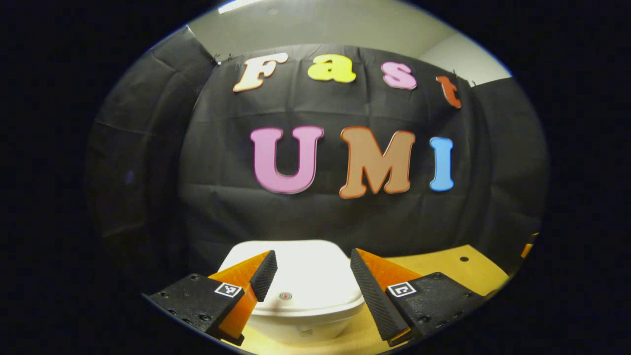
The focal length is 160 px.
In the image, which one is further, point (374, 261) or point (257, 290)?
point (374, 261)

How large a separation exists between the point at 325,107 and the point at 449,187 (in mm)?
691

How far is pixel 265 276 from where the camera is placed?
0.103 metres

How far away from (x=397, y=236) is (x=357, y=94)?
73.5 centimetres

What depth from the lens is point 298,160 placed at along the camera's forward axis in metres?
0.580

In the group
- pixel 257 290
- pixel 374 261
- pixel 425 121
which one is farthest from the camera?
pixel 425 121

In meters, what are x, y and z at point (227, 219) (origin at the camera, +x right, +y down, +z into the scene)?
(-0.410, 0.214, 0.622)

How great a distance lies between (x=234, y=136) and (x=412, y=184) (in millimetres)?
801

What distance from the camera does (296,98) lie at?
1.827 ft

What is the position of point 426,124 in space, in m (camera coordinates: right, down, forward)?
(0.483, -0.272, 0.515)

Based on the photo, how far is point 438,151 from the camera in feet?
1.717

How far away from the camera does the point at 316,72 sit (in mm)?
554

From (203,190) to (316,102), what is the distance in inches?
26.36

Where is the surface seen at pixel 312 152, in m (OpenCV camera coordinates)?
(-0.013, -0.112, 0.568)

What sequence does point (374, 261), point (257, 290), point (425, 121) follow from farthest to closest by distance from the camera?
1. point (425, 121)
2. point (374, 261)
3. point (257, 290)

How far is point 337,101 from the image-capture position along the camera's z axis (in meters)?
0.549

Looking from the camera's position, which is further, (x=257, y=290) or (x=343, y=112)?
(x=343, y=112)

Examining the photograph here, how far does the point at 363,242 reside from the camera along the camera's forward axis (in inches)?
24.48

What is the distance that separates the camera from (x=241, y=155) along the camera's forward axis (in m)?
0.594

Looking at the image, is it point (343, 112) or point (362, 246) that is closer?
point (343, 112)

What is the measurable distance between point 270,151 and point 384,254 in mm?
742

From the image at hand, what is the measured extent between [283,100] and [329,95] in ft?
0.630

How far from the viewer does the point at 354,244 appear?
2.054 ft
